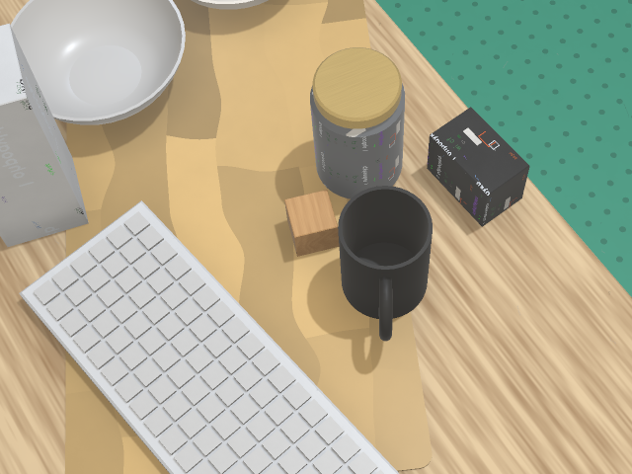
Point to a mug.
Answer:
[384,240]

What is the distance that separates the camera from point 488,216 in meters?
0.940

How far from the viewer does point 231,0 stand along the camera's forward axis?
42.02 inches

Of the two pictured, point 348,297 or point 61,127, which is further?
point 61,127

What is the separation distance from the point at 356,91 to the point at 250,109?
17.6 cm

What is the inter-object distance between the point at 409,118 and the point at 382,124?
0.140 meters

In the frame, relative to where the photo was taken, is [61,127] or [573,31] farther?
[573,31]

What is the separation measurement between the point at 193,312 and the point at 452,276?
21.9 cm

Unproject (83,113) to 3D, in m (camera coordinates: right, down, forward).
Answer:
(-0.212, -0.113, 1.013)

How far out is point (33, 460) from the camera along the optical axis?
87.6cm

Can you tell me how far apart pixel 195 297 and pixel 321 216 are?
0.124 meters

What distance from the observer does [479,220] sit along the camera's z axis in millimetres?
947

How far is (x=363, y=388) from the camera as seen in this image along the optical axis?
2.913ft

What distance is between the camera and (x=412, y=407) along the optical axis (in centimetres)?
87.9

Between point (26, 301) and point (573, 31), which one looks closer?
point (26, 301)

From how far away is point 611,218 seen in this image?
1.697 metres

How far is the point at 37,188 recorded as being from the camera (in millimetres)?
897

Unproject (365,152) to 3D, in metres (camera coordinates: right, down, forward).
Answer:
(0.040, -0.068, 0.891)

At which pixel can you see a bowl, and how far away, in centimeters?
(100, 54), 104.6 centimeters
